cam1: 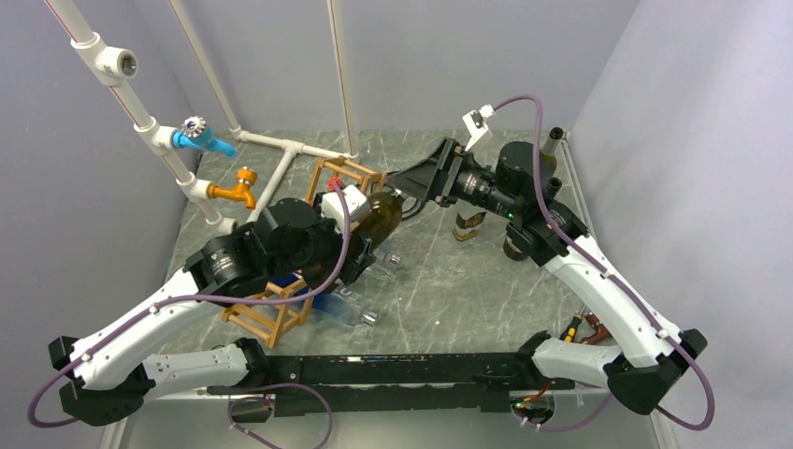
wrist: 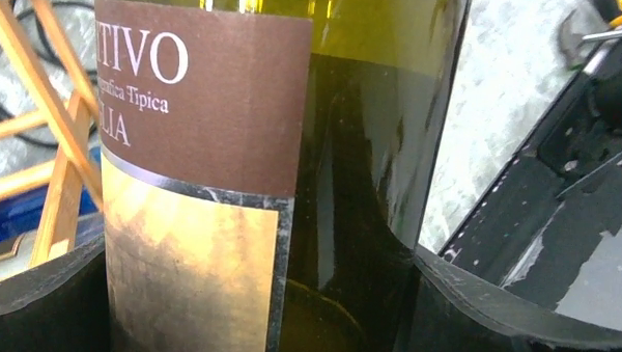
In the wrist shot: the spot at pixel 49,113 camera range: 25 cm
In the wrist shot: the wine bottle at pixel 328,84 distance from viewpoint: 7 cm
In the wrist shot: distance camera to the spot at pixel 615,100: 46 cm
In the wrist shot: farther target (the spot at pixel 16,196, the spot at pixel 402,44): The spot at pixel 16,196
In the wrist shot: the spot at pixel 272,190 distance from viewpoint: 7 cm
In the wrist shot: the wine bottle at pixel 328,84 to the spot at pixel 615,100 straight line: 49 cm
